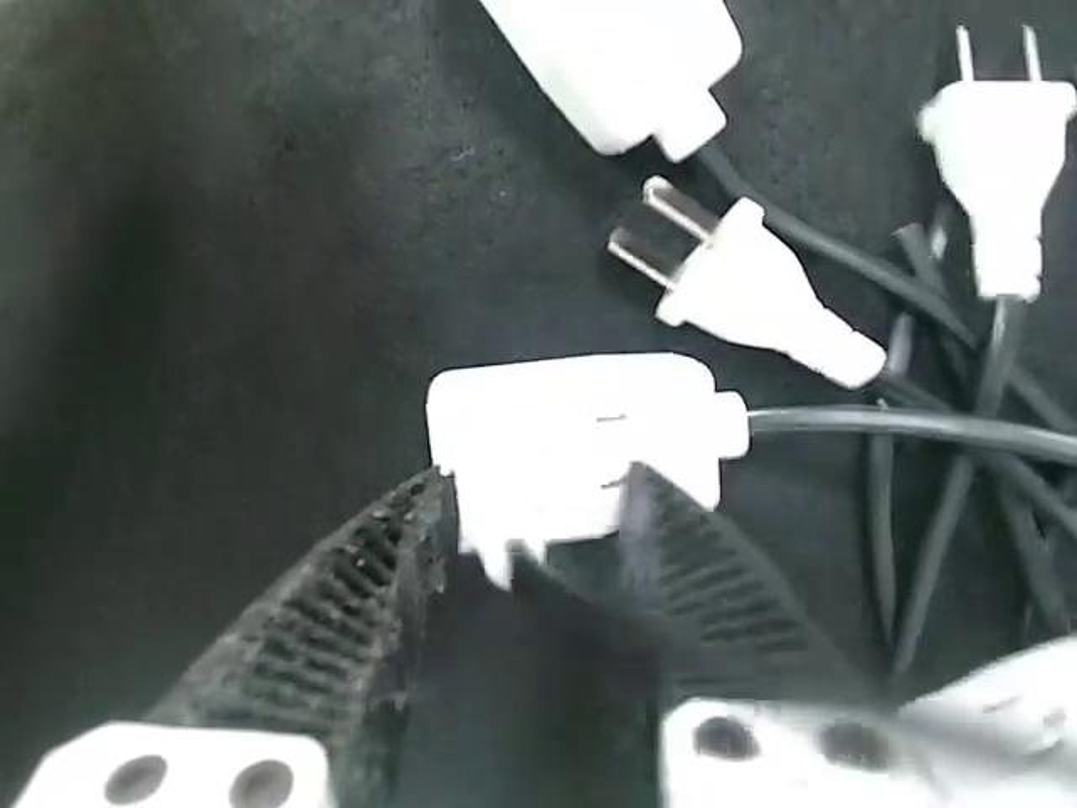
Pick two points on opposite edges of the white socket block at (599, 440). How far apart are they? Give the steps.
Physical size ≈ 5.1 cm
Opposite edges: (454, 486), (740, 396)
Size in pixels = √((740 - 454)² + (486 - 396)²) = 300 px
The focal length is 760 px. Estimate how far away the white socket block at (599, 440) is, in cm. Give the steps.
Depth = focal length · physical size / size in pixels = 760 · 5.1 / 300 = 12.9 cm
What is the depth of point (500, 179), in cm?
14.5
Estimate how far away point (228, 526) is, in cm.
14.3
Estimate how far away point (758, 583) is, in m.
0.099
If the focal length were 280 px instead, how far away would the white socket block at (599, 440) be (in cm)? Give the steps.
Depth = focal length · physical size / size in pixels = 280 · 5.1 / 300 = 4.8 cm
